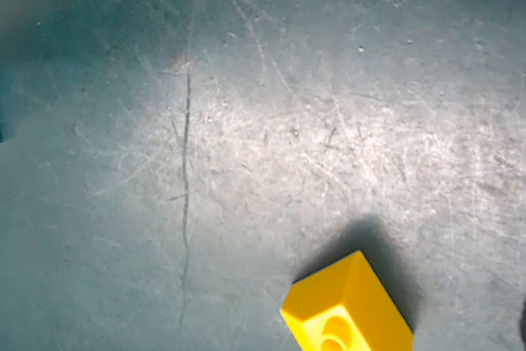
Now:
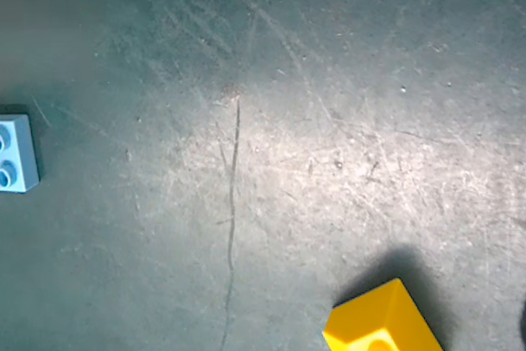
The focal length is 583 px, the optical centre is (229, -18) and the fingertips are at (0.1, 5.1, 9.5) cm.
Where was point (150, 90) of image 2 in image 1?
[96, 60]
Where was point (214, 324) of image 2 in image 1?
[170, 305]
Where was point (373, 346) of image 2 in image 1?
[330, 323]
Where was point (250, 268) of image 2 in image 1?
[206, 245]
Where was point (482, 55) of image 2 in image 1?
[444, 9]
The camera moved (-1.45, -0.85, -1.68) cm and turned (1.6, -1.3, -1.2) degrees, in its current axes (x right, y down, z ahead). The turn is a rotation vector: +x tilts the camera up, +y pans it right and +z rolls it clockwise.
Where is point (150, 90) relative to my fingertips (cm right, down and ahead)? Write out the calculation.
In image 1: (96, 60)
Lens distortion: small
Corrected for the turn = (96, 60) rotated by (-1.6, 1.3, 1.2) degrees = (108, 74)
Shift in x = 108 - 150 = -42 px
Pixels from centre = 108 - 229 = -121 px
Depth = (focal length * move right - pixels from centre * move ahead) / shift = (583 * (-1.45) - (-121) * (-1.68)) / (-42) = (-845.35 - 203.28) / (-42) = -1048.63 / (-42) = 25.0 cm
Right of the camera ≈ -3.4 cm
Down from the camera ≈ 4.3 cm
From the fingertips = (right, down, depth) - fingertips = (-3.4, 4.3, 25.0) - (0.1, 5.1, 9.5) = (-3.5, -0.8, 15.5) cm
Between the fingers? no
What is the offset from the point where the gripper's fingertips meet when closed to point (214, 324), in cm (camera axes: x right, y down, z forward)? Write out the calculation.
In image 1: (170, 305)
Lens distortion: small
Corrected for the turn = (170, 305) rotated by (-1.6, 1.3, 1.2) degrees = (175, 325)
Shift in x = 175 - 214 = -39 px
Pixels from centre = 175 - 229 = -54 px
Depth = (focal length * move right - pixels from centre * move ahead) / shift = (583 * (-1.45) - (-54) * (-1.68)) / (-39) = (-845.35 - 90.72) / (-39) = -936.07 / (-39) = 24.0 cm
Right of the camera ≈ -0.6 cm
Down from the camera ≈ 13.1 cm
From the fingertips = (right, down, depth) - fingertips = (-0.6, 13.1, 24.0) - (0.1, 5.1, 9.5) = (-0.7, 8.0, 14.5) cm
Between the fingers? no
